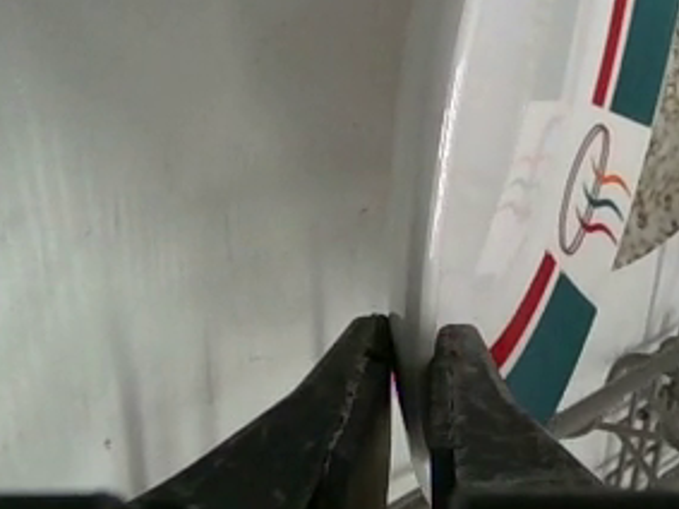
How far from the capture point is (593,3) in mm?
212

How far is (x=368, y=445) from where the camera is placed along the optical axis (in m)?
0.099

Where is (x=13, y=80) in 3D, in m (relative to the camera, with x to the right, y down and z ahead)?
(-0.063, -0.034, 0.191)

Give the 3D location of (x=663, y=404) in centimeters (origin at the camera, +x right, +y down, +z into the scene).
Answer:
(14.8, 6.8, 41.6)

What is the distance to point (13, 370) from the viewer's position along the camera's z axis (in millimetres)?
214

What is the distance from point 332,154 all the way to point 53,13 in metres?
0.083

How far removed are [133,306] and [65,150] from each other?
0.043 meters

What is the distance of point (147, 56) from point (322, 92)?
0.165 ft

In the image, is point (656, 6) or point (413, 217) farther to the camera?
point (656, 6)

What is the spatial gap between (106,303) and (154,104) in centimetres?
4.7

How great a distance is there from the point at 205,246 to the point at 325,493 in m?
0.159

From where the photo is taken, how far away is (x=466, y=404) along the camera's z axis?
0.104 meters

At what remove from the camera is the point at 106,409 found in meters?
0.233

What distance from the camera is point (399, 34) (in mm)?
249

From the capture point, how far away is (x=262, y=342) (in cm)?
25.9

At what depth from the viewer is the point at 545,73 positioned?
0.208m

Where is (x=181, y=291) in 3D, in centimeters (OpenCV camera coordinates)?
(-3.8, 0.9, 23.5)

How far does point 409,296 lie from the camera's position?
0.133 meters

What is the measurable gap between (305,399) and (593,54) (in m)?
0.145
